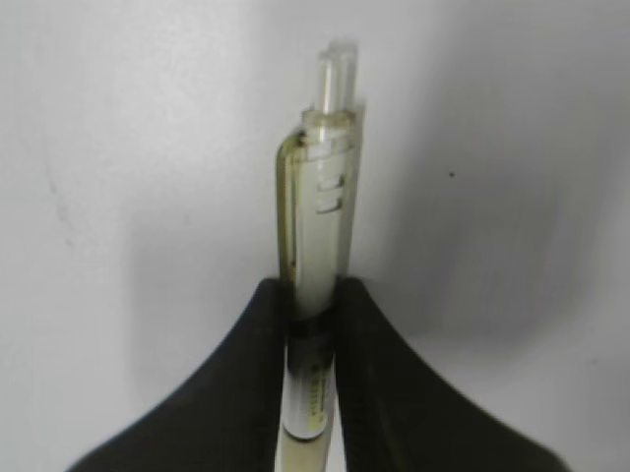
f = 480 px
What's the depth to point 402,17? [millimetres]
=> 83 mm
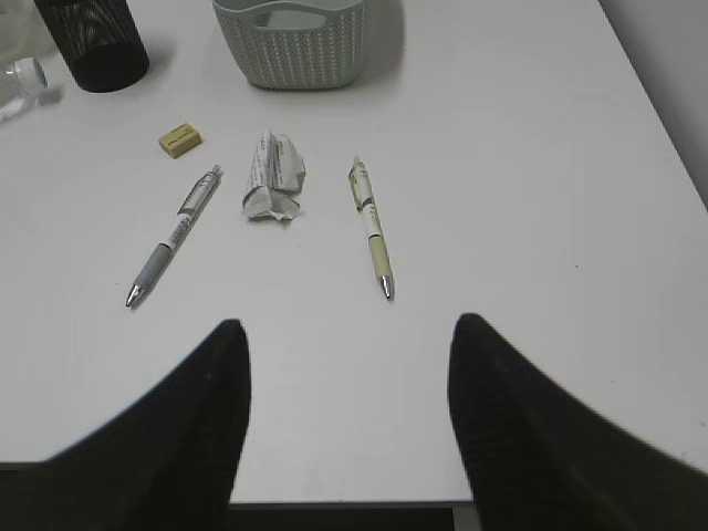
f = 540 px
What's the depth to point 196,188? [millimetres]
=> 457 mm
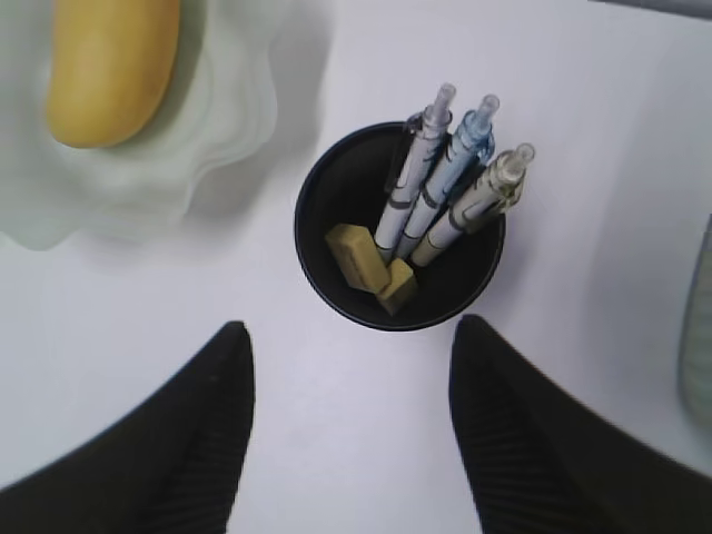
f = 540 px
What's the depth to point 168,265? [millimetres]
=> 330 mm
